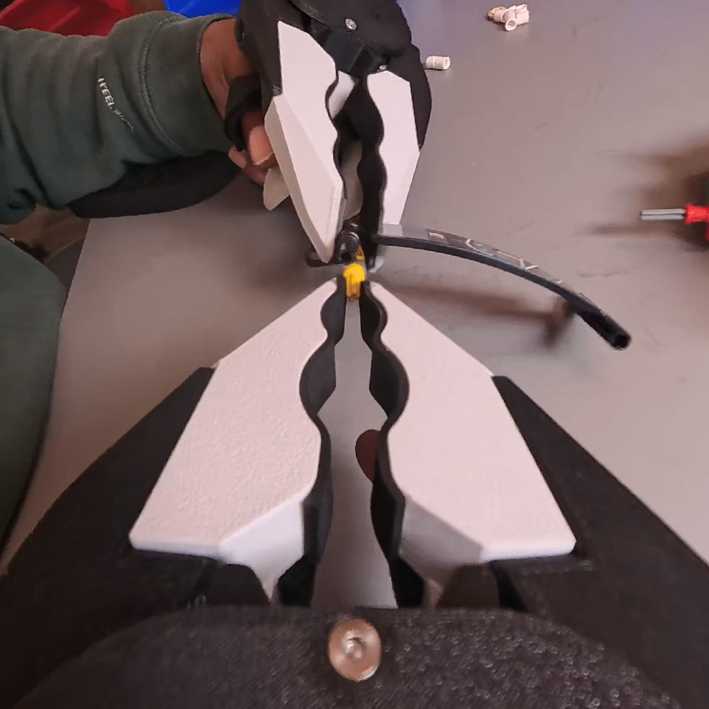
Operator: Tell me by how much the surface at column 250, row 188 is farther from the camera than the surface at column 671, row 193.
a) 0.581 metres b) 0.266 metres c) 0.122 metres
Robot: c
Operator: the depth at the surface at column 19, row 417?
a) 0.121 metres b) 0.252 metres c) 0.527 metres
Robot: b
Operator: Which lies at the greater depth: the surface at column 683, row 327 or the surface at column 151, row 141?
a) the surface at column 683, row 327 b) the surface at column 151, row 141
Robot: b
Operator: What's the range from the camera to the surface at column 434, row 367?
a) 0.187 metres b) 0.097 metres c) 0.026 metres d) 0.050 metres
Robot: b
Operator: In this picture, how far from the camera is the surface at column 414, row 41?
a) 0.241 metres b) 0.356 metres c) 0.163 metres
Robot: b
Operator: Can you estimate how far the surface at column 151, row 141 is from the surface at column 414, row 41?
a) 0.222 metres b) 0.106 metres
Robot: a
